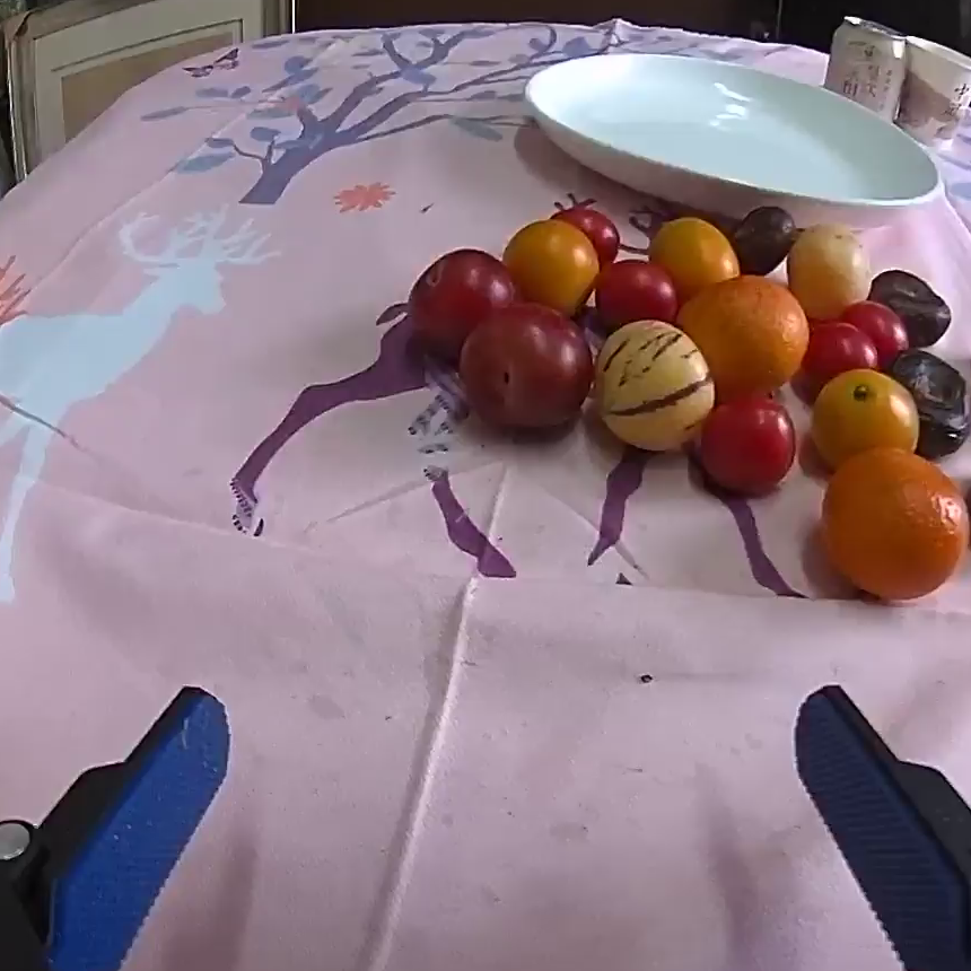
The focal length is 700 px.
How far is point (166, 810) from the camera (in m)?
0.086
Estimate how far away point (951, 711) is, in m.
0.155
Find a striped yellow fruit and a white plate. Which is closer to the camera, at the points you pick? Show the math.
Striped yellow fruit: at (655, 392), depth ≈ 19.5 cm
White plate: at (692, 132), depth ≈ 39.3 cm
Compare the depths: 19.5 < 39.3
Closer to the camera: striped yellow fruit
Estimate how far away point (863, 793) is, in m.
0.086
